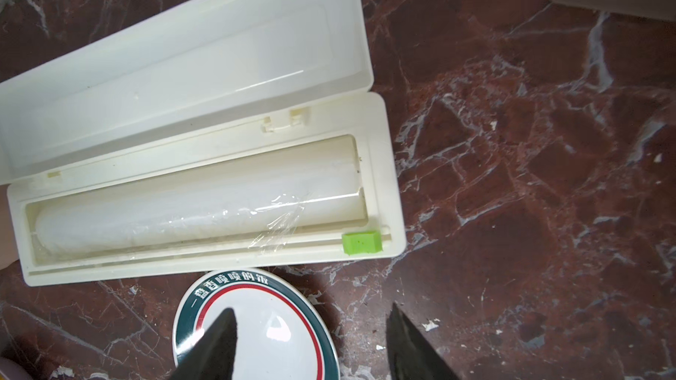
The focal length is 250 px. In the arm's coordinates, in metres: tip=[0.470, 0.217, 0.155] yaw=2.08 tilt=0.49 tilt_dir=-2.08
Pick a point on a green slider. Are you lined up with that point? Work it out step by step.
Green slider: pixel (361, 241)
Spot straight below the gripper: (339, 257)
Gap right in the picture ≈ 0.014 m
Gap up in the picture ≈ 0.013 m
Picture right, in the arm's axes = (cos(yaw), sin(yaw)) = (cos(2.08), sin(2.08)) = (-0.487, 0.873)
Picture up, in the arm's axes = (-sin(yaw), cos(yaw)) = (-0.873, -0.487)
Move = gap right × picture right + gap up × picture up = 0.014 × (-0.487, 0.873) + 0.013 × (-0.873, -0.487) = (-0.018, 0.006) m
Goal = tip + move = (0.470, 0.217) + (-0.018, 0.006) = (0.452, 0.223) m
Length of the move = √((-0.018)² + 0.006²) = 0.019 m
Lined up (within 0.02 m)? 0.019 < 0.02, so yes
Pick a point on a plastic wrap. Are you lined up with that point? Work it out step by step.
Plastic wrap: pixel (282, 217)
Spot straight below the gripper: (339, 257)
Gap right in the picture ≈ -0.039 m
Gap up in the picture ≈ 0.021 m
Picture right, in the arm's axes = (cos(yaw), sin(yaw)) = (cos(2.08), sin(2.08)) = (-0.487, 0.873)
Picture up, in the arm's axes = (-sin(yaw), cos(yaw)) = (-0.873, -0.487)
Move = gap right × picture right + gap up × picture up = -0.039 × (-0.487, 0.873) + 0.021 × (-0.873, -0.487) = (0.001, -0.044) m
Goal = tip + move = (0.470, 0.217) + (0.001, -0.044) = (0.471, 0.173) m
Length of the move = √(0.001² + (-0.044)²) = 0.044 m
Lined up (within 0.02 m)? 0.044 ≥ 0.02, so no
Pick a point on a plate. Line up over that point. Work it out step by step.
Plate: pixel (277, 353)
Spot straight below the gripper: (339, 257)
Gap right in the picture ≈ -0.073 m
Gap up in the picture ≈ -0.129 m
Picture right, in the arm's axes = (cos(yaw), sin(yaw)) = (cos(2.08), sin(2.08)) = (-0.487, 0.873)
Picture up, in the arm's axes = (-sin(yaw), cos(yaw)) = (-0.873, -0.487)
Move = gap right × picture right + gap up × picture up = -0.073 × (-0.487, 0.873) + (-0.129) × (-0.873, -0.487) = (0.148, -0.001) m
Goal = tip + move = (0.470, 0.217) + (0.148, -0.001) = (0.618, 0.216) m
Length of the move = √(0.148² + (-0.001)²) = 0.148 m
Already lined up (within 0.02 m)? 0.148 ≥ 0.02, so no
